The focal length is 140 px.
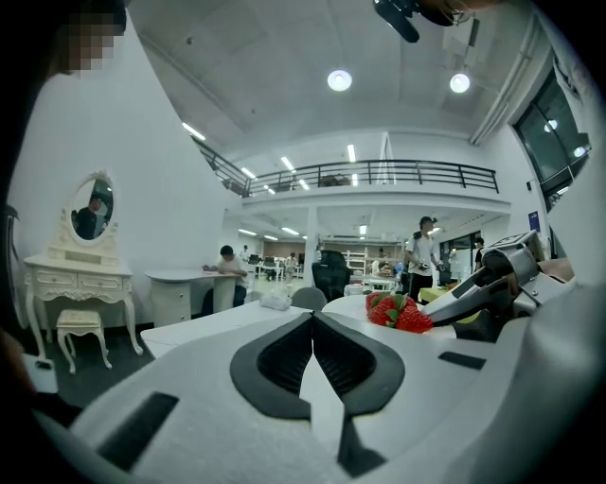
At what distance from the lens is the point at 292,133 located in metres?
4.388

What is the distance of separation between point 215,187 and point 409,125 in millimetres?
5453

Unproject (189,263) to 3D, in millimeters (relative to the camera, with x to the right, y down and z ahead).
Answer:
(-1597, 286, 1616)

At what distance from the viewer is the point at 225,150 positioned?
217.23 inches

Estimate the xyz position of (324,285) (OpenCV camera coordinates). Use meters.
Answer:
(0.180, 0.462, 1.499)

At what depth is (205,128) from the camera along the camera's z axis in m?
4.253

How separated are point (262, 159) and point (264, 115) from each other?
2.563m

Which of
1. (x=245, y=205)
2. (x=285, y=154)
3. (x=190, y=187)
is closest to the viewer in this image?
(x=190, y=187)

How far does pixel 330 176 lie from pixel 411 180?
2227mm

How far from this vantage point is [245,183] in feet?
15.374

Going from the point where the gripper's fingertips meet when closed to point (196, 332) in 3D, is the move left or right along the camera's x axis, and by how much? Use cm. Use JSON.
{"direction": "left", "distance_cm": 41.1}

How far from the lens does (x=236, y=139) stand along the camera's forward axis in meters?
4.936

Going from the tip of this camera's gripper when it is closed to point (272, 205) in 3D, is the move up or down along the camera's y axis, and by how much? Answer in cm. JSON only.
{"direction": "up", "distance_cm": 114.5}

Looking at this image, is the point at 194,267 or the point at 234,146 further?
the point at 234,146

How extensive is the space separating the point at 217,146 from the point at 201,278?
7.031 meters

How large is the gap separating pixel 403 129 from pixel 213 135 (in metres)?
7.278

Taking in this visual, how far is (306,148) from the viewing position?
553.5 centimetres

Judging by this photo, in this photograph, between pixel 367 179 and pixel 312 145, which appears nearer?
pixel 367 179

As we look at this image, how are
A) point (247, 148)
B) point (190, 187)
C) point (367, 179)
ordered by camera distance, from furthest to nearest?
1. point (247, 148)
2. point (367, 179)
3. point (190, 187)

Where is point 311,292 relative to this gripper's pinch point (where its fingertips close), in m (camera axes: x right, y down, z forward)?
(0.023, 0.403, 1.142)

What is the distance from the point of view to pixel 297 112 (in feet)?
11.820

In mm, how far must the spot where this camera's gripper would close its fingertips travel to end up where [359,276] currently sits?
3536

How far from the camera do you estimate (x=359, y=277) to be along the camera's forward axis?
3.316 meters

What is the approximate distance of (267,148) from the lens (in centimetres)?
495.1

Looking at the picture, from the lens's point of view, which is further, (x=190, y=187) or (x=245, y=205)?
(x=245, y=205)

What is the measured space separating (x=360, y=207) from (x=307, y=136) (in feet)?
10.601

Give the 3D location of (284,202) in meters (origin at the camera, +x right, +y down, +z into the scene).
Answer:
(-0.658, -1.132, 3.976)
